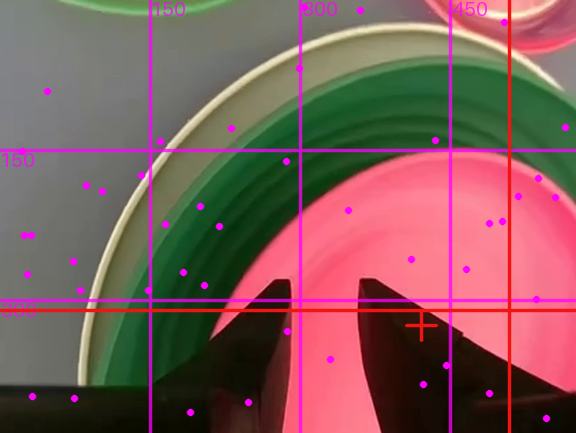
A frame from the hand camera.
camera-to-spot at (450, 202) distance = 17.6 centimeters
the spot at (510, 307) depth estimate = 20.4 centimeters
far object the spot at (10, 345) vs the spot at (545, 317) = the spot at (545, 317)
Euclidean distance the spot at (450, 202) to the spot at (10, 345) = 17.0 centimeters
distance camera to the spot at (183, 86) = 16.0 centimeters
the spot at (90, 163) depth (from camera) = 15.3 centimeters
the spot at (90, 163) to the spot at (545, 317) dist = 20.7 centimeters
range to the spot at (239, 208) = 14.3 centimeters
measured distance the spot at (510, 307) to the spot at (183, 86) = 17.2 centimeters
